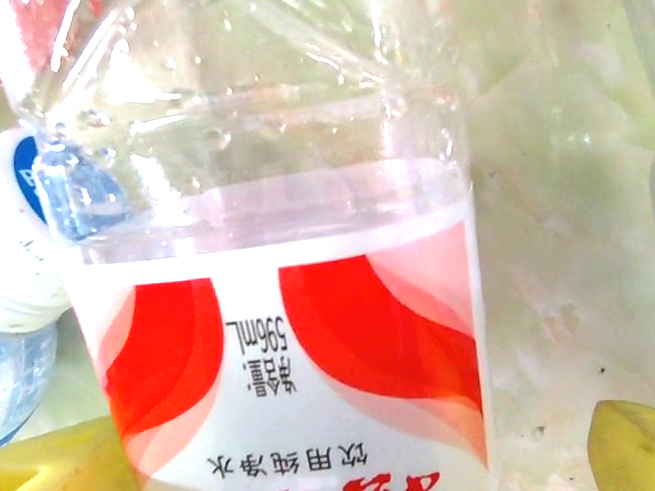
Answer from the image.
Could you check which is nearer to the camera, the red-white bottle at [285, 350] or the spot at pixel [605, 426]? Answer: the red-white bottle at [285, 350]
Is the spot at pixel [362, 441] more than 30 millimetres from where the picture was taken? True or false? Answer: true
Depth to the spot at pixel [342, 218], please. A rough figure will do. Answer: 58 millimetres
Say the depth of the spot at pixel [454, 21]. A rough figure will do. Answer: 104 millimetres
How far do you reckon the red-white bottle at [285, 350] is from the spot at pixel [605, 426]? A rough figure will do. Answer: 62 millimetres
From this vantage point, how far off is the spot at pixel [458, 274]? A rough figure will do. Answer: 64 millimetres
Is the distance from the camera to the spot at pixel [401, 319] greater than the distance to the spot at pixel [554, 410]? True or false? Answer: false
